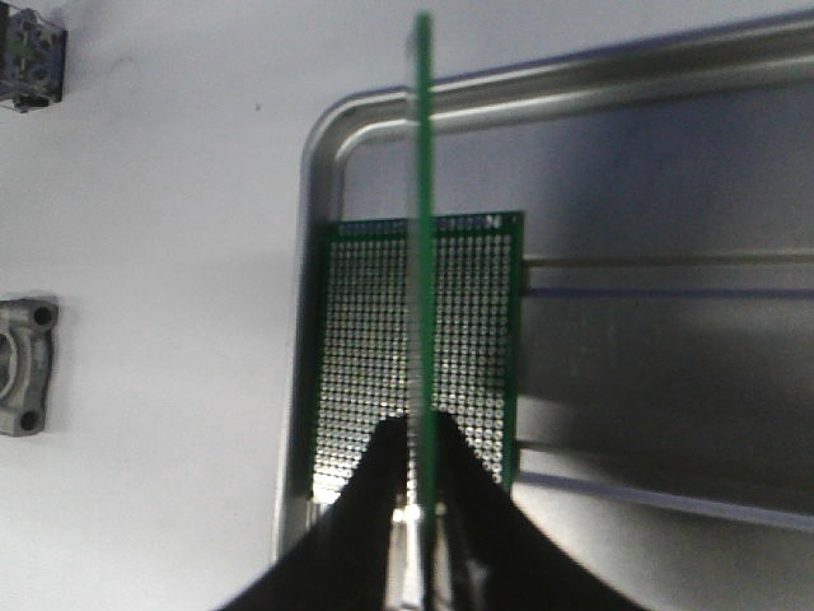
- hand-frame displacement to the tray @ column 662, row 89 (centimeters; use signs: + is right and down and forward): 5, -6, 4
